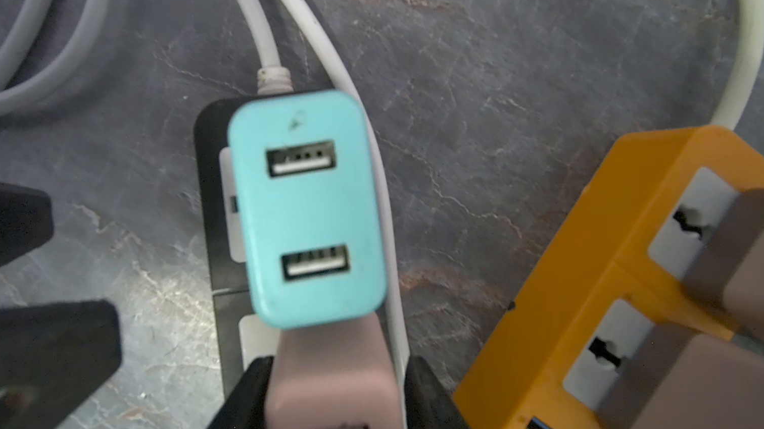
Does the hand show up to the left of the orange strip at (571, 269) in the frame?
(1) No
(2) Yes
2
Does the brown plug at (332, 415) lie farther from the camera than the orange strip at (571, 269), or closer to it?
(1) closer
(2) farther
1
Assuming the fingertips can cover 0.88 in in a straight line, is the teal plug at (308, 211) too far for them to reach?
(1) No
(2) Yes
2
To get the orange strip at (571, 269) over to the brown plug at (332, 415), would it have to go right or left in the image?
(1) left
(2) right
1
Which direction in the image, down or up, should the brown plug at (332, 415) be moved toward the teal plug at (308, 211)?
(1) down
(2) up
2
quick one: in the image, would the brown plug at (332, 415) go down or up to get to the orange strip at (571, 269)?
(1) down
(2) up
2
